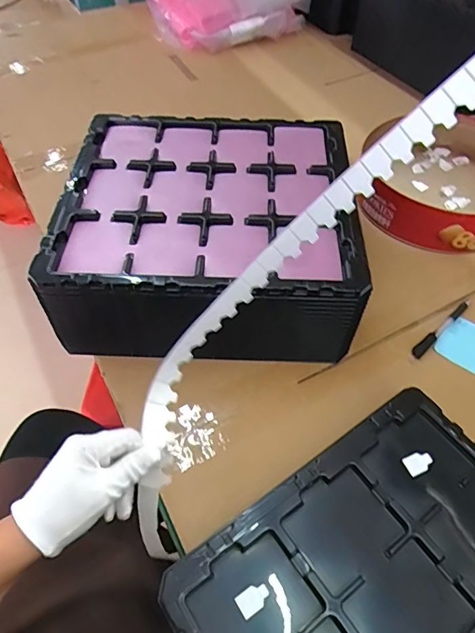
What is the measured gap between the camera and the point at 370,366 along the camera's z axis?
0.589m

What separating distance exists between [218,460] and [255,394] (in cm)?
9.4

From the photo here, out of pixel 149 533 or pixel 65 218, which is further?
pixel 65 218

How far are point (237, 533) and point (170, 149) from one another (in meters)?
0.506

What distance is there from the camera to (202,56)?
107.2cm

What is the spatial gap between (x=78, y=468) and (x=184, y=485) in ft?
0.533

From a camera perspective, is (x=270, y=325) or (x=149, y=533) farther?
(x=270, y=325)

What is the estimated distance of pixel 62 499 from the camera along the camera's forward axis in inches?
14.28

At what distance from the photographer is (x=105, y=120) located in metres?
0.690

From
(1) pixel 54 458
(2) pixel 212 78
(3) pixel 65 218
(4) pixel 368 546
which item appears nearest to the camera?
(1) pixel 54 458

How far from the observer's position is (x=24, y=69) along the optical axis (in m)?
1.065

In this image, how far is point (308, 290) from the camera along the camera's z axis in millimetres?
493

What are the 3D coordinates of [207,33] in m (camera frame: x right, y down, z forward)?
(-0.070, -0.662, 1.076)

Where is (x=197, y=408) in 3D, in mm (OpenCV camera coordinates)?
(-49, 111, 558)

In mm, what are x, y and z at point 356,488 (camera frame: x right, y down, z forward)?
(119, 172, 459)

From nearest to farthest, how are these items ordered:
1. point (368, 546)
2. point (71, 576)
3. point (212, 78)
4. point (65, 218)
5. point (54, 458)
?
1. point (54, 458)
2. point (368, 546)
3. point (71, 576)
4. point (65, 218)
5. point (212, 78)

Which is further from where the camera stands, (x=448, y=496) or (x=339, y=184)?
(x=448, y=496)

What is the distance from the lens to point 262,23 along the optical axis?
1.119 metres

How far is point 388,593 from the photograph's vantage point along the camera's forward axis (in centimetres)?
40.8

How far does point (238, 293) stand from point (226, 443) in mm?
203

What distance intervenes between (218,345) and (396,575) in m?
0.303

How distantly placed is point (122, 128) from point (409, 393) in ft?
1.778

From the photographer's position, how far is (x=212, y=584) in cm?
40.6
